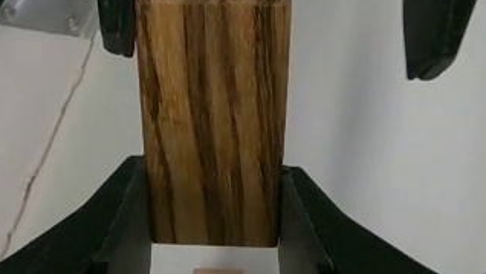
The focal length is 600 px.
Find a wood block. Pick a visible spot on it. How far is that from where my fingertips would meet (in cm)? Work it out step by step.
Where the fingertips would meet: at (212, 185), depth ≈ 14.9 cm
Wood block: at (214, 17), depth ≈ 11.2 cm
Ahead = object depth - fingertip depth = 11.2 - 14.9 = -3.7 cm
Right of the fingertips ≈ 0.1 cm
Down from the fingertips ≈ -3.6 cm
Total distance = sqrt(ahead^2 + right^2 + down^2) = sqrt((-3.7)^2 + 0.1^2 + (-3.6)^2) = 5.2 cm
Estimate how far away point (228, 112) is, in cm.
12.1
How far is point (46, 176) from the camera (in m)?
0.425
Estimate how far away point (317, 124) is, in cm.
41.8
